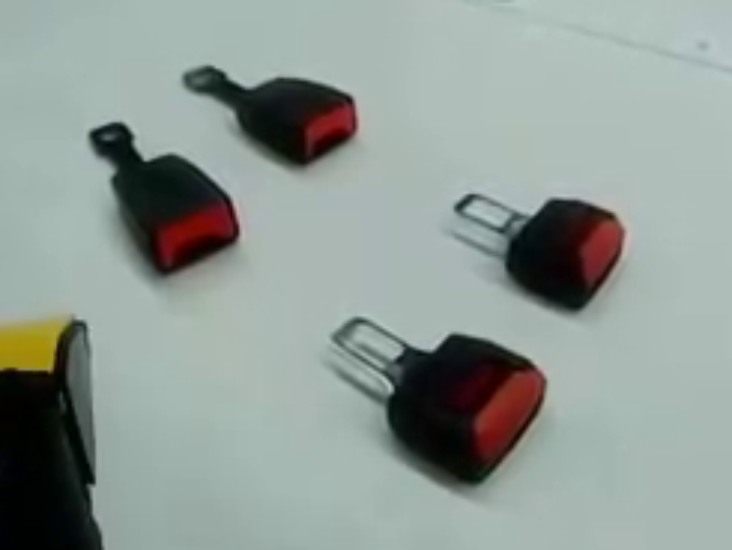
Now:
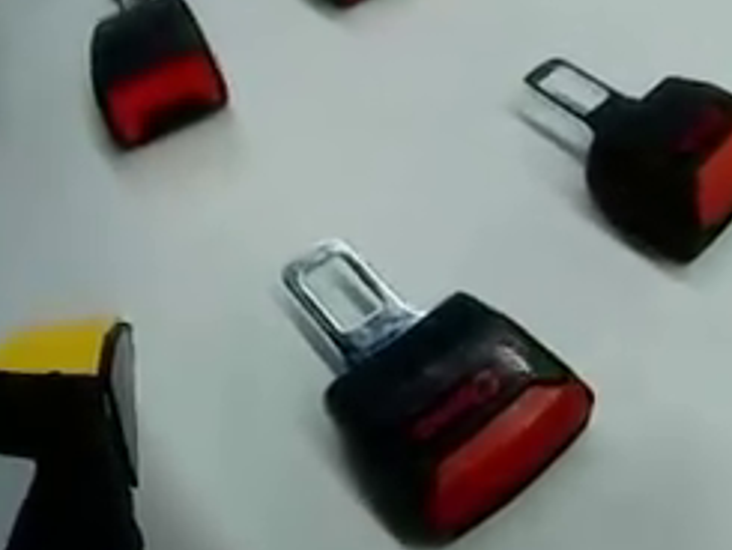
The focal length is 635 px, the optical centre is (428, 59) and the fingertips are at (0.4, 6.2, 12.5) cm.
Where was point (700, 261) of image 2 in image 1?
[587, 309]
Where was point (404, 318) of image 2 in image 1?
[421, 352]
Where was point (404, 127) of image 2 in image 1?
[374, 245]
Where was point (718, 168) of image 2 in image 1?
[591, 252]
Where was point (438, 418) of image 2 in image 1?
[468, 394]
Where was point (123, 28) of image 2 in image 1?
[151, 183]
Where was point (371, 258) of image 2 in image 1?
[386, 323]
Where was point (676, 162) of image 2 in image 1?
[566, 251]
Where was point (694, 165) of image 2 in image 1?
[577, 252]
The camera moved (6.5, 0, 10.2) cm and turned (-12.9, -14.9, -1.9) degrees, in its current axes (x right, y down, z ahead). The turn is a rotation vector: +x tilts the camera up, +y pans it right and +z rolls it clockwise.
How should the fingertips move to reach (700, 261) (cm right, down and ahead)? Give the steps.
In image 1: (587, 309)
Lens distortion: too large to triangulate
Estimated depth ≈ 17.3 cm
Right of the camera ≈ 8.2 cm
Down from the camera ≈ 6.1 cm
Offset = (right, down, depth) − fingertips = (8.2, 6.1, 17.3) − (0.4, 6.2, 12.5) = (7.8, -0.1, 4.8) cm
Between the fingers? no
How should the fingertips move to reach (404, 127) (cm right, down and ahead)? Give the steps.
In image 1: (374, 245)
Lens distortion: small
With the camera's turn undone = (374, 245) rotated by (12.9, 14.9, 1.9) degrees = (536, 98)
Disparity in x = 536 − 404 = 132 px
Pixels from centre = 536 − 428 = 108 px
Depth = (focal length × move right − pixels from centre × move ahead) ÷ disparity = (635 × 6.5 − 108 × 10.2) ÷ 132 = (4127.5 − 1101.6) ÷ 132 = 3025.9 ÷ 132 = 22.9 cm
Right of the camera = (x − centre x) × depth ÷ focal length = (404 − 428) × 22.9 ÷ 635 = -0.9 cm
Down from the camera = (y − centre y) × depth ÷ focal length = (127 − 59) × 22.9 ÷ 635 = 2.5 cm
Offset = (right, down, depth) − fingertips = (-0.9, 2.5, 22.9) − (0.4, 6.2, 12.5) = (-1.3, -3.7, 10.4) cm
Between the fingers? no
